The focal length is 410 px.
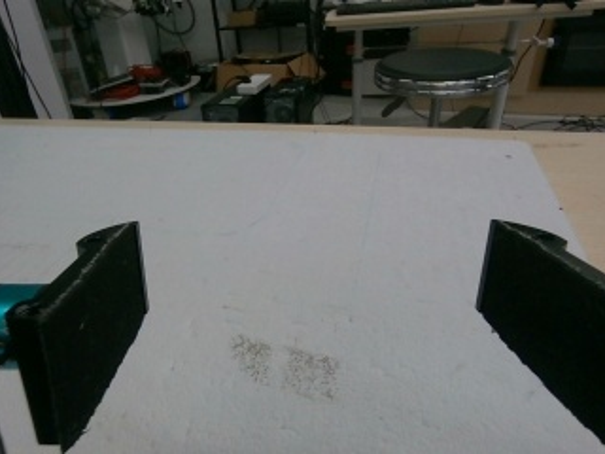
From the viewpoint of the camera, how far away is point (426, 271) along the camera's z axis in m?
0.236

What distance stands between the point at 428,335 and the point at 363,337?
30 mm

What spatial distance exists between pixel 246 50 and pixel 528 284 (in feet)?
10.996

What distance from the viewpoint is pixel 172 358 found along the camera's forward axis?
0.619 feet

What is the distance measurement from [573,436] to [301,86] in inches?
71.53

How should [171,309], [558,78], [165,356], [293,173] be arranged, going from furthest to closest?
[558,78], [293,173], [171,309], [165,356]

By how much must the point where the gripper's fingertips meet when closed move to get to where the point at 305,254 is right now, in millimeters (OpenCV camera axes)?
(2, 10, 140)

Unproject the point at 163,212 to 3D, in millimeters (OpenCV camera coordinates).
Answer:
(-105, -11, 303)

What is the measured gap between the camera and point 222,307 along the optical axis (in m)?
0.216

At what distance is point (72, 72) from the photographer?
2412mm

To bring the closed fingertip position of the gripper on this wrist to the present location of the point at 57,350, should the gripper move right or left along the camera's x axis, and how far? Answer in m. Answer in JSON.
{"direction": "left", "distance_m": 0.037}

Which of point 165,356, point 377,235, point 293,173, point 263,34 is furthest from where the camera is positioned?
point 263,34

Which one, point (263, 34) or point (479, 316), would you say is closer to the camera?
point (479, 316)

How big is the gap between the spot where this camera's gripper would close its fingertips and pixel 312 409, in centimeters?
8.6

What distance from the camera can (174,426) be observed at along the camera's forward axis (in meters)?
0.160

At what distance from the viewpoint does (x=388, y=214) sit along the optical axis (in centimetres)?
28.9

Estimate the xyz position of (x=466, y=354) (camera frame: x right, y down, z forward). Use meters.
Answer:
(0.072, 0.056, 0.187)

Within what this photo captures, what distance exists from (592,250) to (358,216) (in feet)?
0.490

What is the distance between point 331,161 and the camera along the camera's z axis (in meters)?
0.365

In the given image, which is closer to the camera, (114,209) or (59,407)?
(59,407)

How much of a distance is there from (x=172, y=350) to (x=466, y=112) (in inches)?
92.05

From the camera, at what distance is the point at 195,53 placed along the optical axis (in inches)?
122.96

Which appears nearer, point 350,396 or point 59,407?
point 59,407

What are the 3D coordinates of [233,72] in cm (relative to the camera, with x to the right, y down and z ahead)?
(-43.8, -97.2, 255.8)

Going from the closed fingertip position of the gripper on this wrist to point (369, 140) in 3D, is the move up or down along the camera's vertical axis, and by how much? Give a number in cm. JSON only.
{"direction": "up", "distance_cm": 9.0}

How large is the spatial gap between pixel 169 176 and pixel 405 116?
2.232 metres

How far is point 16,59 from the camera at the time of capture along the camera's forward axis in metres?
1.210
